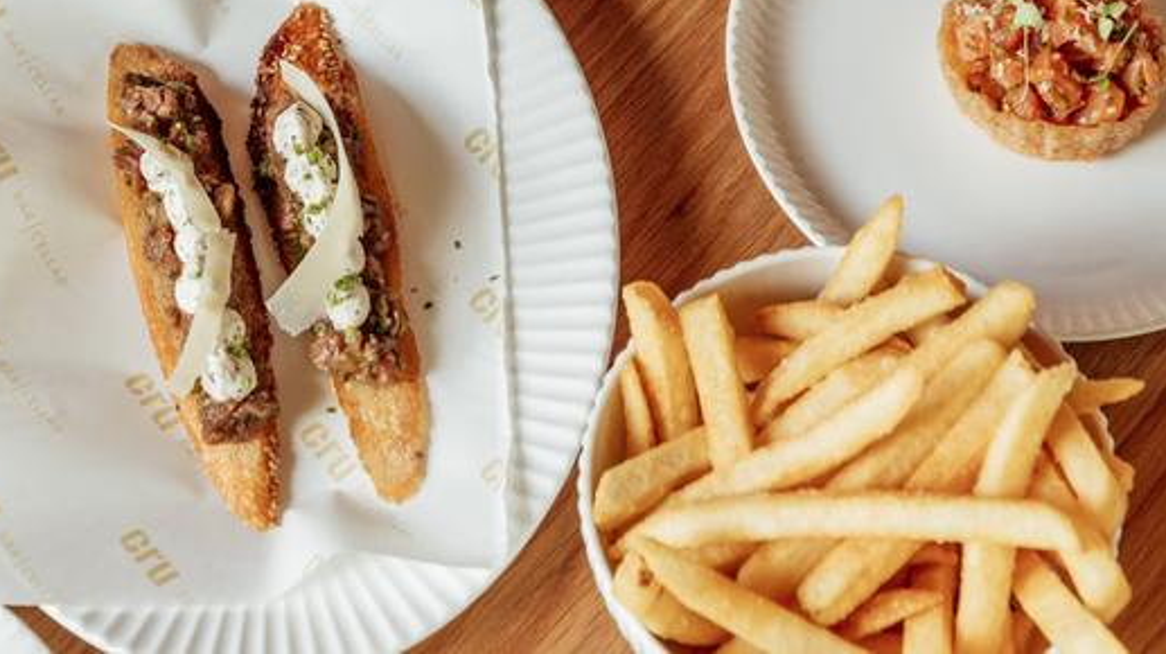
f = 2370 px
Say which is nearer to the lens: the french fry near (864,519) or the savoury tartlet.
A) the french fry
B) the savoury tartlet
A
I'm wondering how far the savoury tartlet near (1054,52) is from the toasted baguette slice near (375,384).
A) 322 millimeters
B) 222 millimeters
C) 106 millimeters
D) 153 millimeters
B
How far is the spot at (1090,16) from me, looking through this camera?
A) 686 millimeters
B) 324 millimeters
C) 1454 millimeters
A
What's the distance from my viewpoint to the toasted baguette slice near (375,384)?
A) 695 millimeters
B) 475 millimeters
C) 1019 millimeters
A
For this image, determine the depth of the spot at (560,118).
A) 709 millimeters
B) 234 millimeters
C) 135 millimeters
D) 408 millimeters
A
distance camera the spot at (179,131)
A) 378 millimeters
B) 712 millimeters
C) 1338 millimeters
B
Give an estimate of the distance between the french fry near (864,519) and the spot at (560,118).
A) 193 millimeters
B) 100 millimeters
A
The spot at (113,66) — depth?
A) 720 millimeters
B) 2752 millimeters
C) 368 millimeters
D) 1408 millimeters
A
